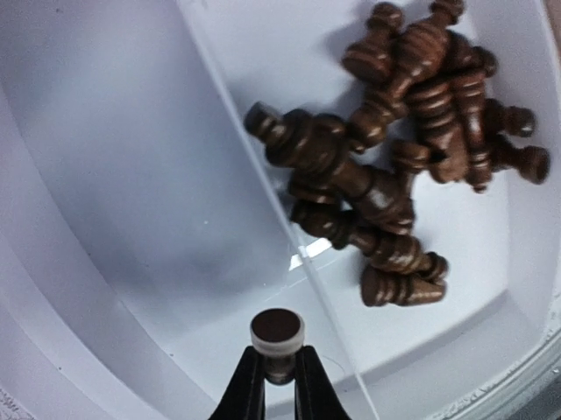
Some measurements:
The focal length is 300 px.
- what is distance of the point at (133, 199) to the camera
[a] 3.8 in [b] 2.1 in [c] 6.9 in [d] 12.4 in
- [a]
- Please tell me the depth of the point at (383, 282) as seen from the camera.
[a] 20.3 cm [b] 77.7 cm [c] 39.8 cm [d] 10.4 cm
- [d]
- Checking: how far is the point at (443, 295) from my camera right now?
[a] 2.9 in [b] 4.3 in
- [b]
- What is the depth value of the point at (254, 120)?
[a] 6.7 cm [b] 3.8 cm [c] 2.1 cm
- [a]
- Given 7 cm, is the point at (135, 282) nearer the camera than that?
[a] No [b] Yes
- [a]
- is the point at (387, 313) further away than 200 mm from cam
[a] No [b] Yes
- [a]
